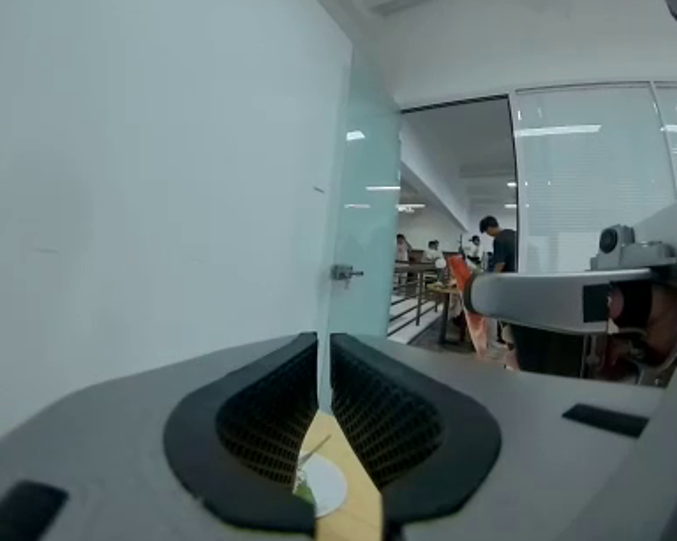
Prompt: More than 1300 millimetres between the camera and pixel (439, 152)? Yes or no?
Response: yes

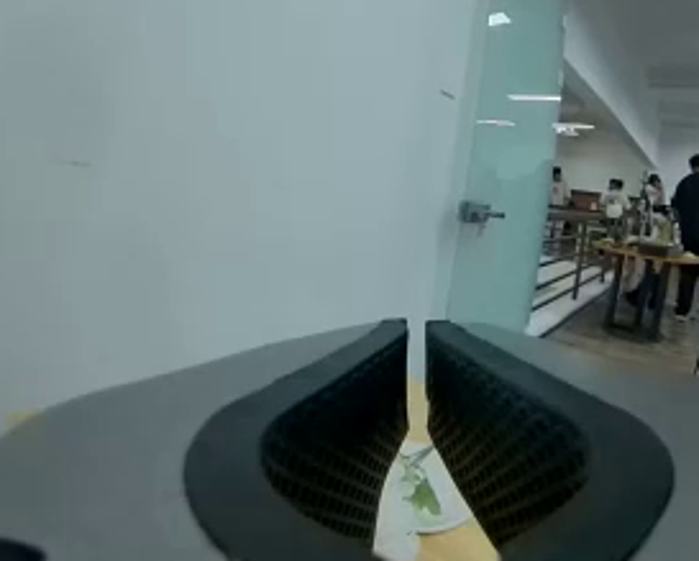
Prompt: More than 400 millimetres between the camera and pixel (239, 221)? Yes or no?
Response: yes

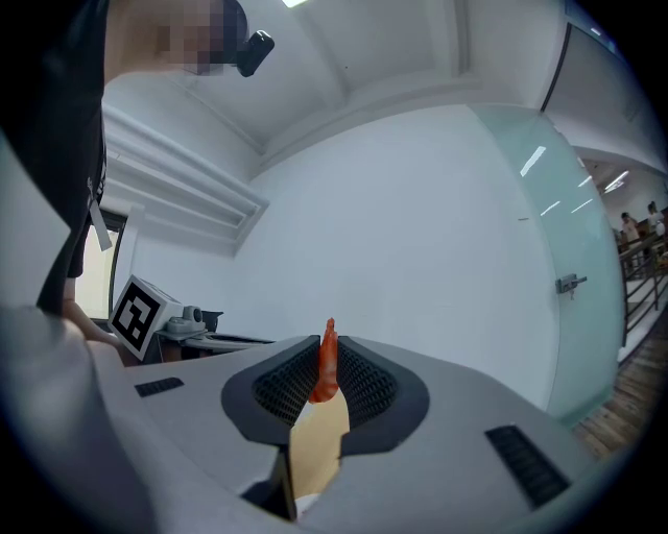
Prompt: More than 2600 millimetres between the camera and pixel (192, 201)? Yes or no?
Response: no

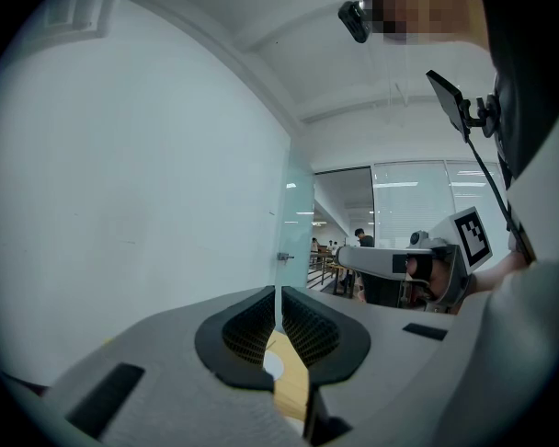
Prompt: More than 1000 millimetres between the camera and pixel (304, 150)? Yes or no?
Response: yes

